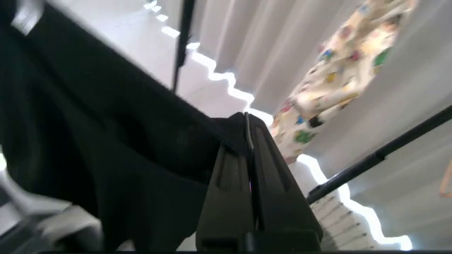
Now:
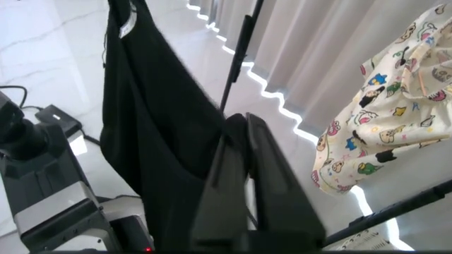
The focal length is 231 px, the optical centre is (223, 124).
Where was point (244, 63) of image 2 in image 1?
[189, 45]
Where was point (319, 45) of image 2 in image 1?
[262, 21]
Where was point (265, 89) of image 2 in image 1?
[215, 71]
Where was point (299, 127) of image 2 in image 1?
[251, 106]
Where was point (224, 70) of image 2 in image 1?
[169, 53]
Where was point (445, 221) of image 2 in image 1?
[383, 174]
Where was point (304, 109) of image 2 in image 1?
[255, 87]
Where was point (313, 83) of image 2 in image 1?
[261, 60]
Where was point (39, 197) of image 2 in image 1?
out of view
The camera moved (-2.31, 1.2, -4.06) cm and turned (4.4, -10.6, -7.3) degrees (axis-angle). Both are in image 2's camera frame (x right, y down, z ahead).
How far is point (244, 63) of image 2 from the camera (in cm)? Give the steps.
Same point in image 1: (189, 45)
Lens distortion: small
Corrected for the turn = (189, 45) rotated by (-4.4, 10.6, 7.3) degrees = (241, 64)
Disparity in x = 241 - 244 = -3 px, too small to triangulate
Estimated depth ~ 177.3 cm
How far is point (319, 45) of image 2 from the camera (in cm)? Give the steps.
Same point in image 1: (262, 21)
Lens distortion: small
Corrected for the turn = (262, 21) rotated by (-4.4, 10.6, 7.3) degrees = (318, 45)
Disparity in x = 318 - 319 = -1 px, too small to triangulate
Estimated depth ~ 121.3 cm
